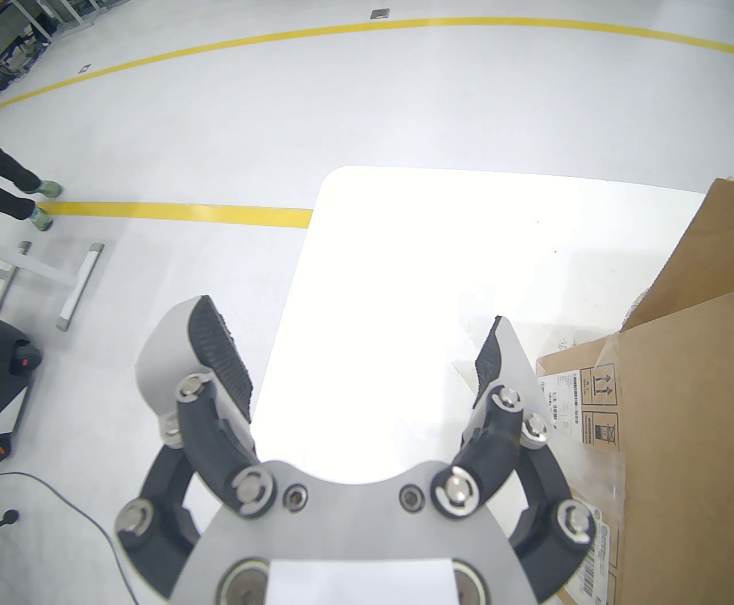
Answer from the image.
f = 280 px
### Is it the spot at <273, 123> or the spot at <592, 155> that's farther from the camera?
the spot at <273, 123>

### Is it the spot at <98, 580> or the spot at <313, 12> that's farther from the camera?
the spot at <313, 12>

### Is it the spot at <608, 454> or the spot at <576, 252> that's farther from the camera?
the spot at <576, 252>

